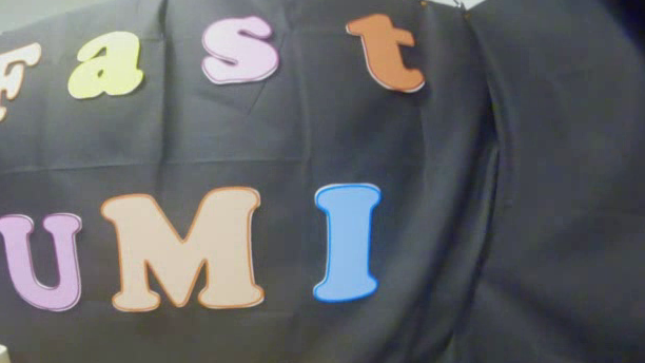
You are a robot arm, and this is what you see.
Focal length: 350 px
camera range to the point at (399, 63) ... 34.9 in
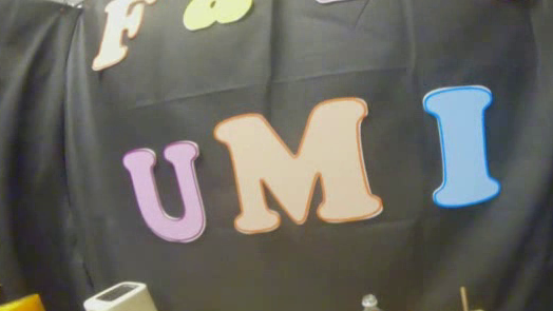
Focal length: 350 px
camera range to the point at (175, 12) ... 34.3 in
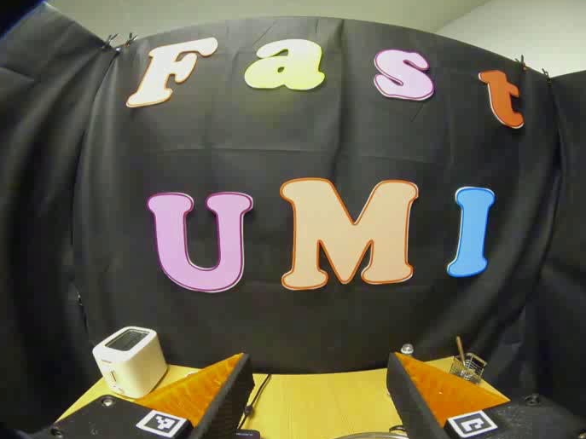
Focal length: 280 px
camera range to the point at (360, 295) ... 25.7 in
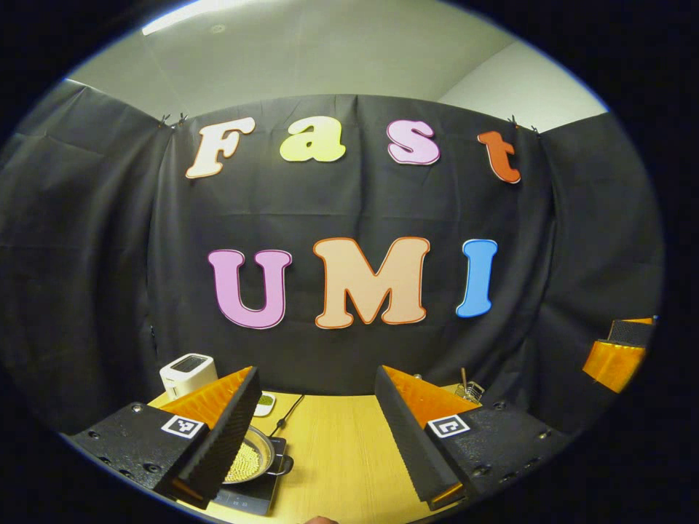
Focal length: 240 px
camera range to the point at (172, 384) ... 16.7 in
